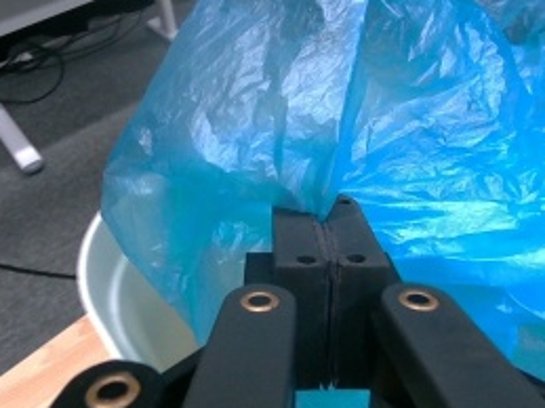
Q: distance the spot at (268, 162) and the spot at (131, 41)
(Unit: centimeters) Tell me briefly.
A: A string stretched from the spot at (268, 162) to the spot at (131, 41) would measure 198.0cm.
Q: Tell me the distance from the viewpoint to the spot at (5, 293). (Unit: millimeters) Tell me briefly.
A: The z-distance from the camera to the spot at (5, 293) is 1156mm.
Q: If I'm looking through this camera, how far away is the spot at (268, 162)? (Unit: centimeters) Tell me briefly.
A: The camera is separated from the spot at (268, 162) by 11.2cm.
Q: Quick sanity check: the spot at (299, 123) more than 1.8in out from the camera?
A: Yes
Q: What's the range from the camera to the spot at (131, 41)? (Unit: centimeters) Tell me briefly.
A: The spot at (131, 41) is at a depth of 188.2cm.
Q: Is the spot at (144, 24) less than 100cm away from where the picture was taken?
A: No
